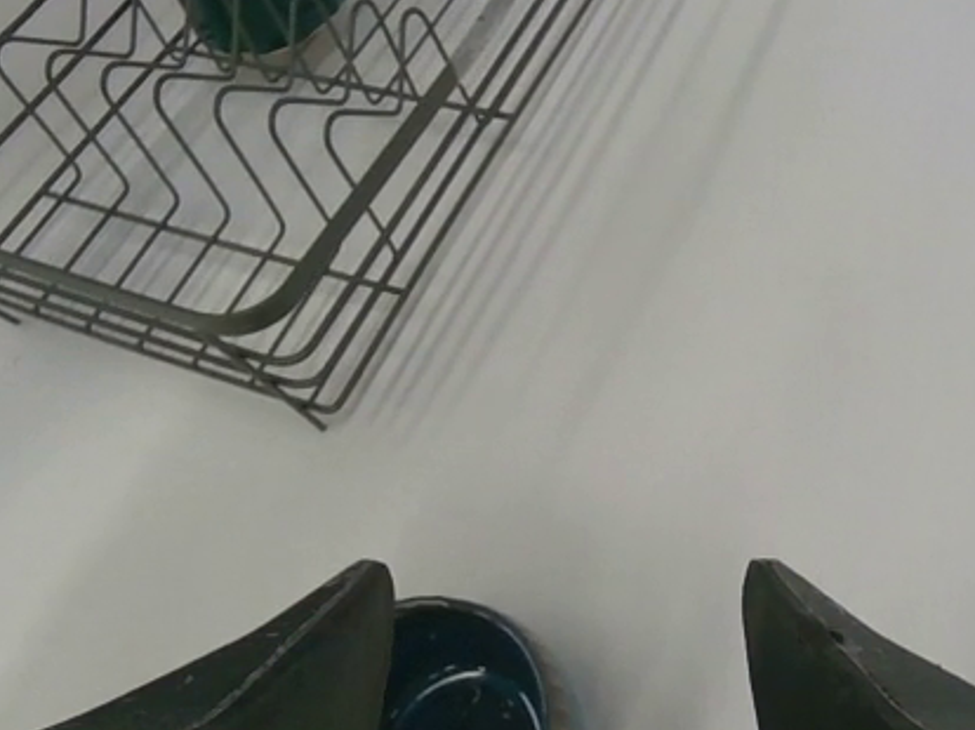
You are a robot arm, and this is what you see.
Between the rack at (236, 215) and the image centre, which has the smaller pixel x-coordinate, the centre or the object?
the object

Is it true that the part of the rack at (236, 215) is anywhere but the left half of the image?
no

